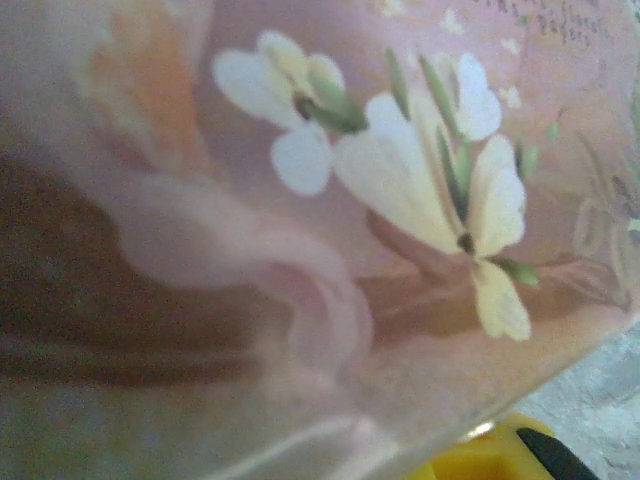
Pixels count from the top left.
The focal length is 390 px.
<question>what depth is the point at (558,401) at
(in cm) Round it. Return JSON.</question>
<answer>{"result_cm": 22}</answer>
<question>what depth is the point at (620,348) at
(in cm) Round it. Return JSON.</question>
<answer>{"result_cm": 27}</answer>
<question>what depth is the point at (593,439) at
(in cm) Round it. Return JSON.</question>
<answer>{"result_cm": 23}</answer>
